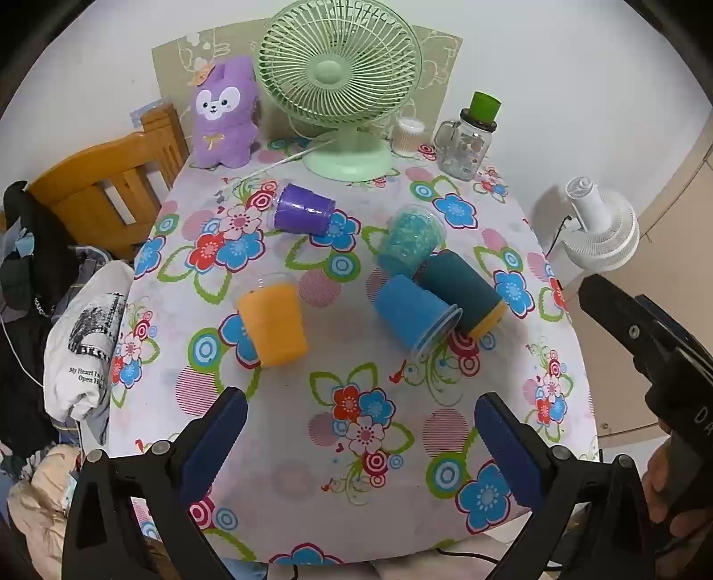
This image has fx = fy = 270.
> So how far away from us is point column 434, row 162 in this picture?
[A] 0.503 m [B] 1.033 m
A
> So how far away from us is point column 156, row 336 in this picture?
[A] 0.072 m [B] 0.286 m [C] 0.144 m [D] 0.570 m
B
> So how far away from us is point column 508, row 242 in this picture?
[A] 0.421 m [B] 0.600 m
A
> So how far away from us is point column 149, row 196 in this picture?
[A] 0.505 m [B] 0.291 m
A
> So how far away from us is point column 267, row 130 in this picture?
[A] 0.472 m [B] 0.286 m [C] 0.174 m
A
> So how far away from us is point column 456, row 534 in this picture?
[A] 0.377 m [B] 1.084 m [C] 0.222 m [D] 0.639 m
C
